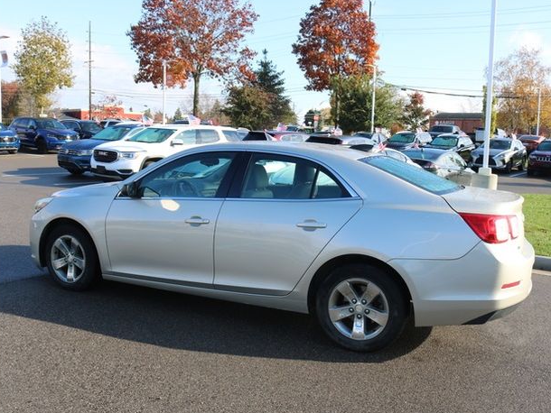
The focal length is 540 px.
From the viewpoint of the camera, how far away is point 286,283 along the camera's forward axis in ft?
14.2

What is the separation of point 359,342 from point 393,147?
2293 centimetres

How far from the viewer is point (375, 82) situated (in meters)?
40.4

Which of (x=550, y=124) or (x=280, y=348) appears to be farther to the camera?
(x=550, y=124)

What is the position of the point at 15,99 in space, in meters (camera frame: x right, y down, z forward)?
(-32.79, -13.51, 68.37)

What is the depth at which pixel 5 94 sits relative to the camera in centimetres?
7464

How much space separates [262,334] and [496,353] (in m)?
1.86

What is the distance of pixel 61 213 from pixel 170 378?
2461 millimetres

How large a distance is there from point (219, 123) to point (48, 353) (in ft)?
215

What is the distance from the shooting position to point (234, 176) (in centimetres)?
471

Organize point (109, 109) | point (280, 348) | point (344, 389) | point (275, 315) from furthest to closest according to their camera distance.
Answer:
point (109, 109), point (275, 315), point (280, 348), point (344, 389)

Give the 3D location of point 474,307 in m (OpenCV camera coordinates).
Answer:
(1.43, 0.72, 3.88)

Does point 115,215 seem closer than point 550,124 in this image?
Yes

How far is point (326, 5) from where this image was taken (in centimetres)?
4085

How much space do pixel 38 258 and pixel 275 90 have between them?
5259 centimetres

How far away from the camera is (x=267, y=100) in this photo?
48.4 m

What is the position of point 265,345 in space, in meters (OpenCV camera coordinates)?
(-0.08, 1.10, 4.26)

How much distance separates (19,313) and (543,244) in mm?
7066

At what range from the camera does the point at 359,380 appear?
3.72m

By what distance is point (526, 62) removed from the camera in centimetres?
7224

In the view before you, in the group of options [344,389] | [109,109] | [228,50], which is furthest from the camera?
[109,109]

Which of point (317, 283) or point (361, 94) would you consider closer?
point (317, 283)

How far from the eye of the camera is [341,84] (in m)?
41.5
